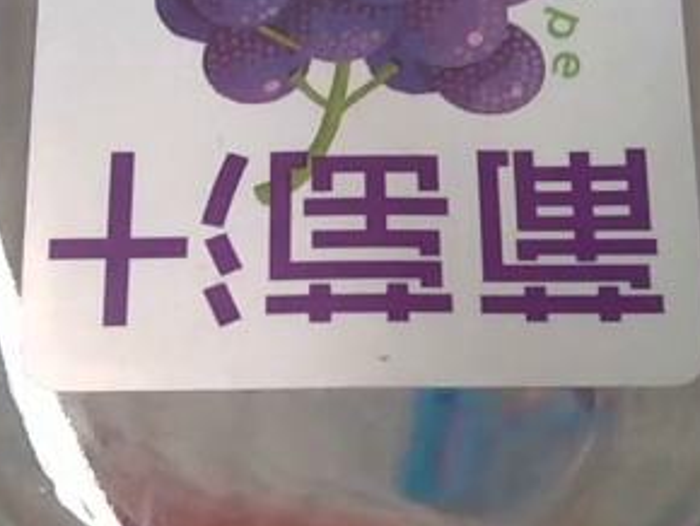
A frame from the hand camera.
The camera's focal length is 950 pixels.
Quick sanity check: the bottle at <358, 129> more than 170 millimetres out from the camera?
Nope

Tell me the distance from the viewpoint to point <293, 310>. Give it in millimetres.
70 millimetres

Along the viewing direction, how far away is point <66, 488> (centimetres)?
6.9 centimetres

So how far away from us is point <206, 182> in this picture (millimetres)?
72 millimetres

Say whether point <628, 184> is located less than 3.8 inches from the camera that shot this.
Yep

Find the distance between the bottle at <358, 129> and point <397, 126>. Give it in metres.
0.003 metres

